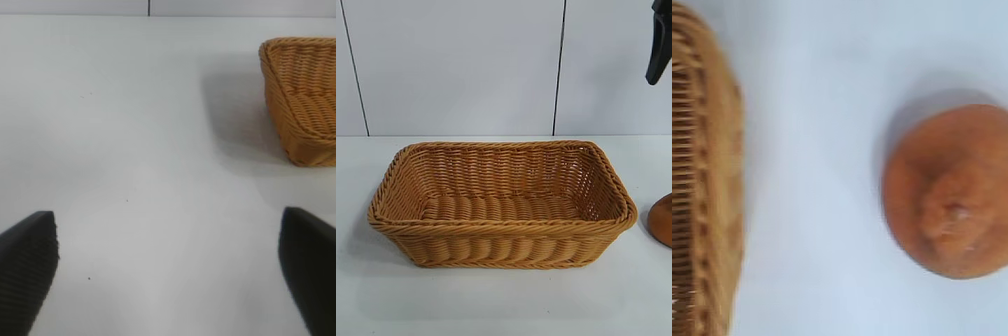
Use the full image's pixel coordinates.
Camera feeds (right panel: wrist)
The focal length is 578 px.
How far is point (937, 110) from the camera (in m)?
0.313
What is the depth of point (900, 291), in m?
0.331
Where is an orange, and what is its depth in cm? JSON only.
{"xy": [966, 190], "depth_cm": 29.2}
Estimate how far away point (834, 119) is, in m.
0.324
